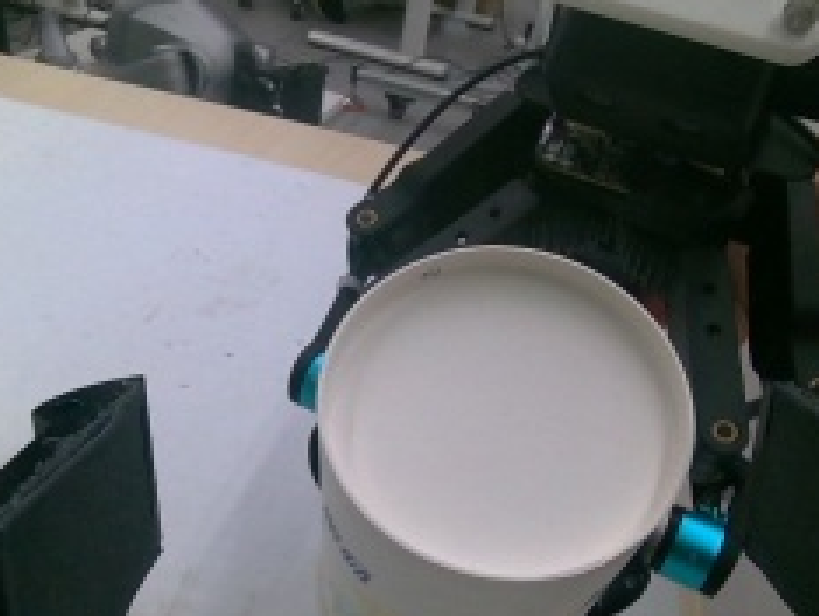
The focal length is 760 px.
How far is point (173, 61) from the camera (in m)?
1.76
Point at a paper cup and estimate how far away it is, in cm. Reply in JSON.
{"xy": [509, 432], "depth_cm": 10.7}
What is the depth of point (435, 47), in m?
2.81
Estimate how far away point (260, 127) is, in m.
0.56
